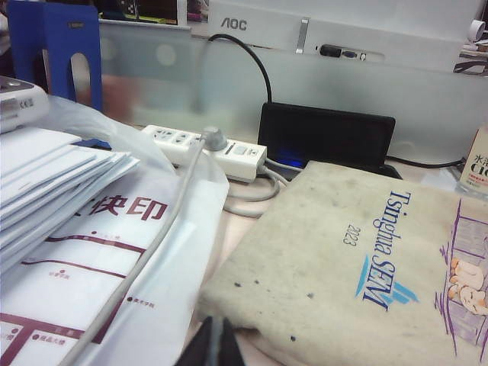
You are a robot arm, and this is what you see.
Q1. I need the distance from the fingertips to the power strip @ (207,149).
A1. 16 inches

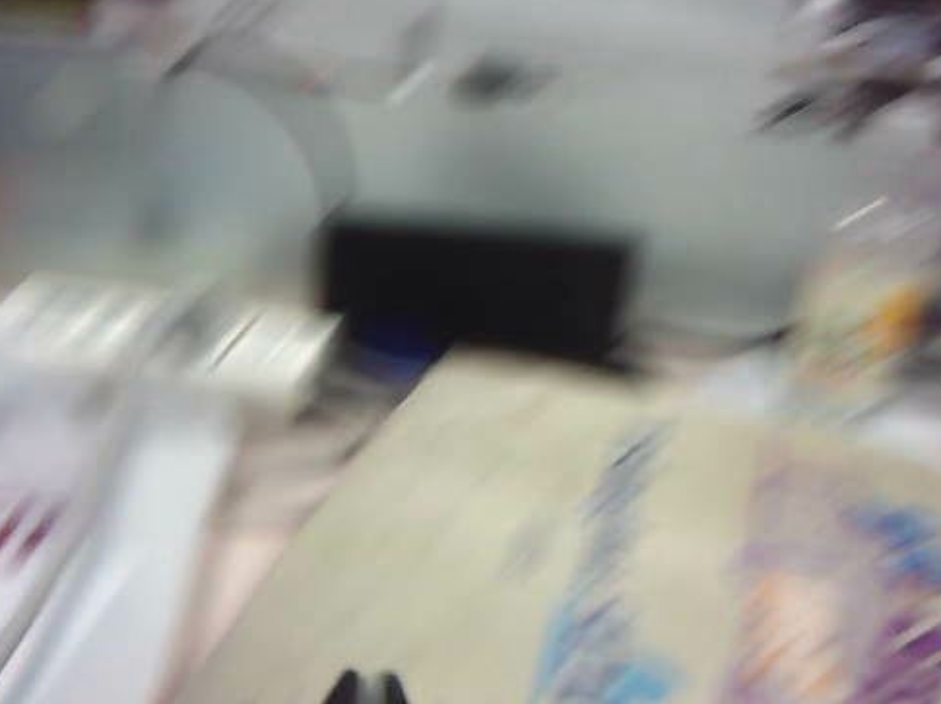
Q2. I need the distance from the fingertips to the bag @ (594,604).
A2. 11 inches

